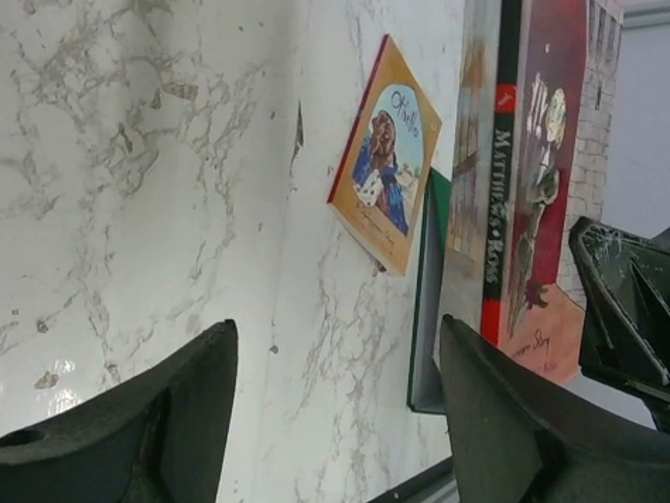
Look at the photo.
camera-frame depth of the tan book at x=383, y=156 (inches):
20.6
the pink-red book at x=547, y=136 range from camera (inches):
7.2
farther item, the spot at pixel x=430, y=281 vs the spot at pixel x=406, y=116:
spot at pixel x=430, y=281
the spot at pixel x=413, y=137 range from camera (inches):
22.5
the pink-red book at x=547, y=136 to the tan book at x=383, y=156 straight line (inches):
13.6
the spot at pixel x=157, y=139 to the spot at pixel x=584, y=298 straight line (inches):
8.9
